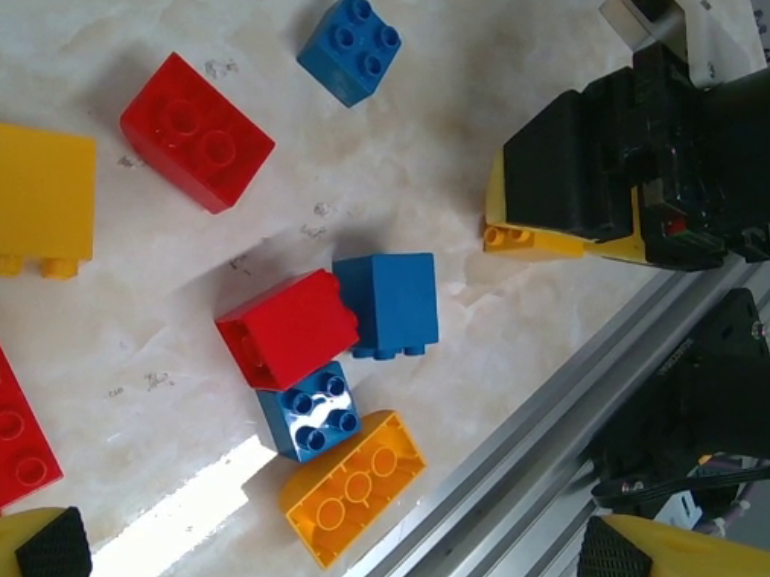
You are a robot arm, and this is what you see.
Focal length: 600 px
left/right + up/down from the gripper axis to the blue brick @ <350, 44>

6 millimeters right, 67 millimeters up

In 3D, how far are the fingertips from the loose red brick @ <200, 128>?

approx. 165 millimeters

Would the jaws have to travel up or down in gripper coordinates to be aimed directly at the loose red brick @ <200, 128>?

up

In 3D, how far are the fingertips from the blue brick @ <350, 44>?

approx. 210 millimeters

